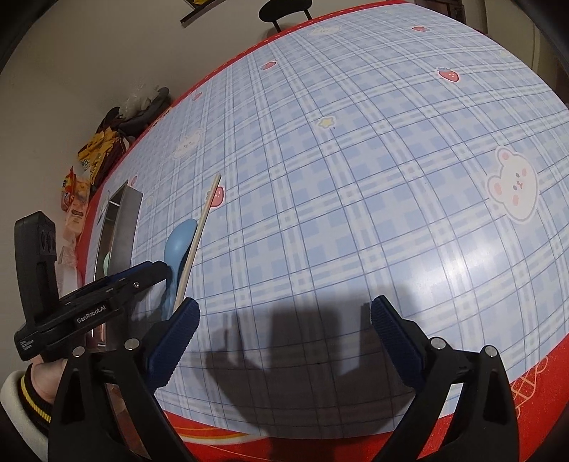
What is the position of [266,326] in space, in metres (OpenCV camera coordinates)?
(-0.013, 0.066, 0.152)

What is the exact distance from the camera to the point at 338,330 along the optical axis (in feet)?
0.421

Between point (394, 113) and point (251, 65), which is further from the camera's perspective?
point (251, 65)

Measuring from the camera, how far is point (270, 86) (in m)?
0.252

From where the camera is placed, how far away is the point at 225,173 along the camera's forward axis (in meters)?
0.227

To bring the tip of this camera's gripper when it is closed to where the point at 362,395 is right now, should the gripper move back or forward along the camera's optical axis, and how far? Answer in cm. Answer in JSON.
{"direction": "back", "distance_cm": 2.4}

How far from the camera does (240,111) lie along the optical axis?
261 mm

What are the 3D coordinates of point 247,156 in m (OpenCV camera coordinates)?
(-0.037, -0.084, 0.219)

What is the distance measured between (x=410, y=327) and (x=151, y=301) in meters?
0.268

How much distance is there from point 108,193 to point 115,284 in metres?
0.531

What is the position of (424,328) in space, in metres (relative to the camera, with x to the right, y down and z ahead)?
(0.085, 0.056, 0.104)

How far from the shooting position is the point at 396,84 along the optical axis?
16.1 centimetres

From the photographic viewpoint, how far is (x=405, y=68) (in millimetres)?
161

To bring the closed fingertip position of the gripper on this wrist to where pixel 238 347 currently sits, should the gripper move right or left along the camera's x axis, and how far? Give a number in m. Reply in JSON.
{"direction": "left", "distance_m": 0.037}

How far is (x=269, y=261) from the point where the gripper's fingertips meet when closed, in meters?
0.044

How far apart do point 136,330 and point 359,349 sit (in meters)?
0.281

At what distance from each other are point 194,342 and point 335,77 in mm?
323

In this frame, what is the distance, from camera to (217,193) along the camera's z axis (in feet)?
0.730

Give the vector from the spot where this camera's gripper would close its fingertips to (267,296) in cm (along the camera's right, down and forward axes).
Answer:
(-1.2, 0.8, 2.9)

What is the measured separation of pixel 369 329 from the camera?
0.120 metres

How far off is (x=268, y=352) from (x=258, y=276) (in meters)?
0.060

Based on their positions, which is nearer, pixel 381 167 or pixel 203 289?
pixel 381 167

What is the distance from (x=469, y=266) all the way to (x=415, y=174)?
75 millimetres

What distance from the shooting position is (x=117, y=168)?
0.521 m

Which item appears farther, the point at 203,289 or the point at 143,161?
the point at 143,161

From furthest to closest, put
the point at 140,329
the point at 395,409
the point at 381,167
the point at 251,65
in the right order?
1. the point at 251,65
2. the point at 140,329
3. the point at 381,167
4. the point at 395,409

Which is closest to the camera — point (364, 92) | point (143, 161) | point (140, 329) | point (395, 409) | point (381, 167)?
point (395, 409)
